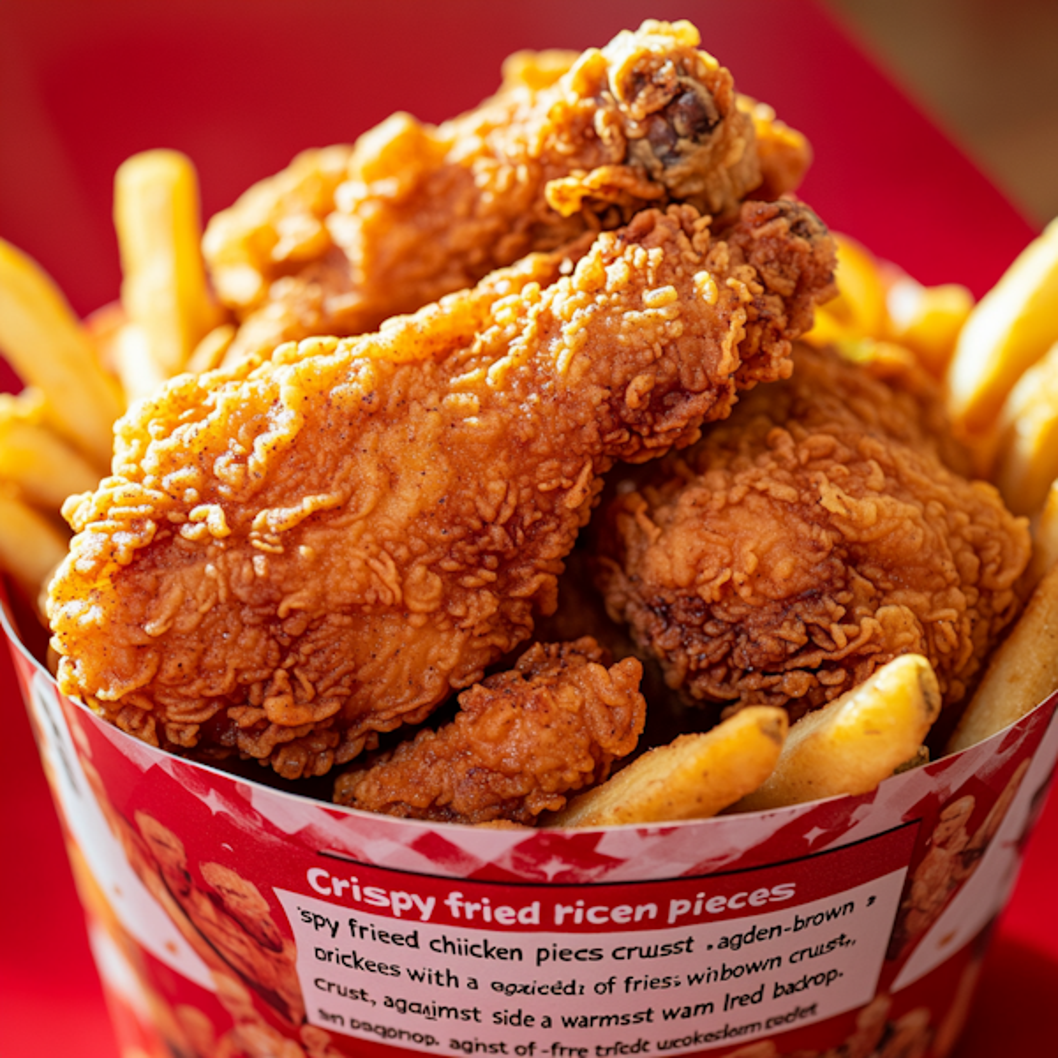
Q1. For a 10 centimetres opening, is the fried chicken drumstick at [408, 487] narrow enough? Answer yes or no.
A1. yes

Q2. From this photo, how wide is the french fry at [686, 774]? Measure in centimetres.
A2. 1.1 centimetres

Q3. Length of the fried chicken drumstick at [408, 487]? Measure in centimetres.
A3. 13.0 centimetres

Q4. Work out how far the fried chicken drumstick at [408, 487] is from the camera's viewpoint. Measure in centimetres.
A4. 27.5 centimetres

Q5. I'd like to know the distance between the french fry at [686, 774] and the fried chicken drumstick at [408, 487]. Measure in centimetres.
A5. 5.9 centimetres

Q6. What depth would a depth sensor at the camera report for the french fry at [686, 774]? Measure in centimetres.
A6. 25.2 centimetres

